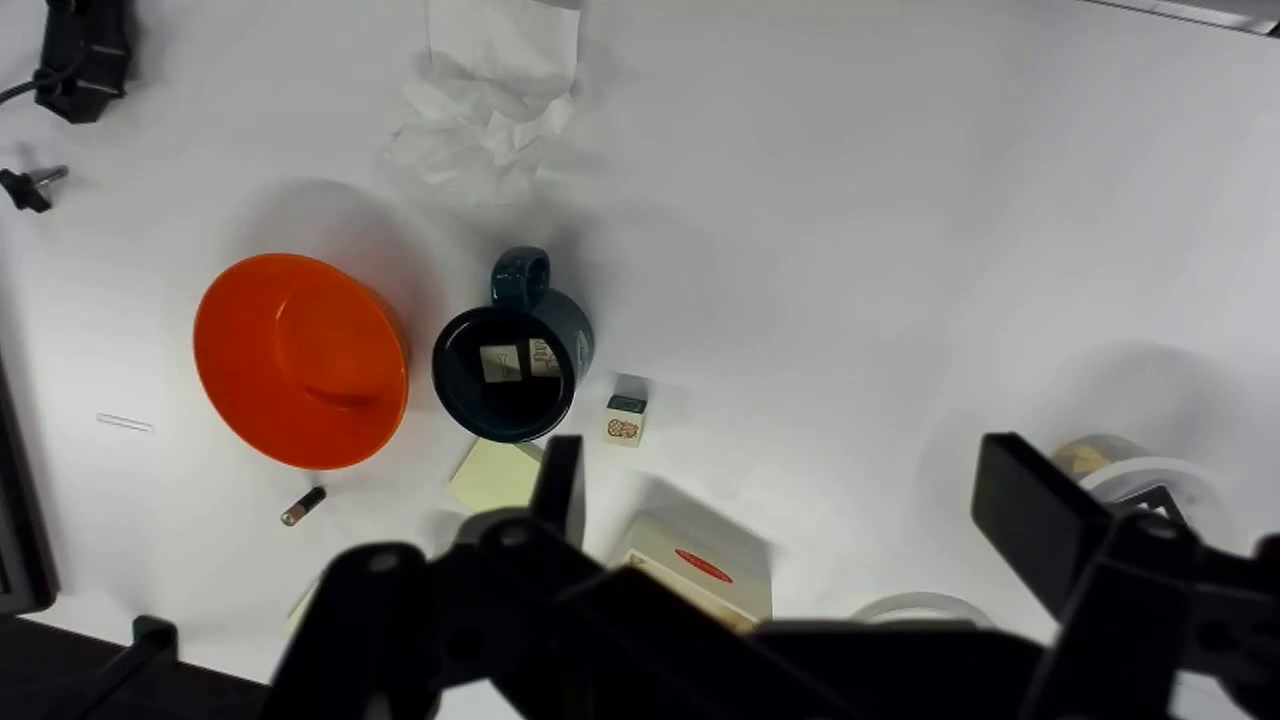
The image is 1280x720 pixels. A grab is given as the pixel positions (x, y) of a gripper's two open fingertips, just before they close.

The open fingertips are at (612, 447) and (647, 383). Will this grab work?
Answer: Yes

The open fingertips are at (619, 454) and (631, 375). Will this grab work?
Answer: Yes

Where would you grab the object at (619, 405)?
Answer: [[626, 454], [638, 378]]

